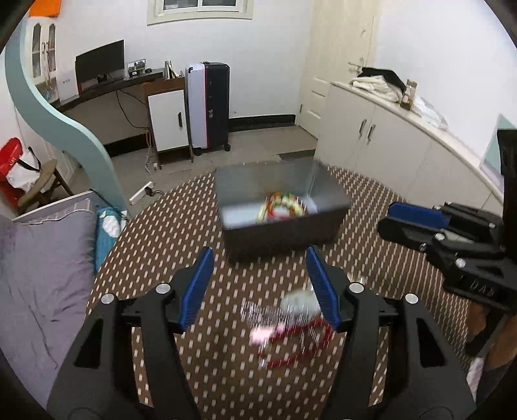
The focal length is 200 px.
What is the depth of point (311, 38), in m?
1.61
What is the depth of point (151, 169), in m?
1.48
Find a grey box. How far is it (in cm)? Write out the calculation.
Pixel: (243, 187)
Edge pixels: (219, 215), (347, 196)
Span in the image = √((347 − 219)² + (215 − 196)²) = 129 px
Physical span ≈ 16.4 cm
Depth = focal length × physical span / span in the image = 200 × 16.4 / 129 = 25.4 cm
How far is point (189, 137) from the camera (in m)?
1.46
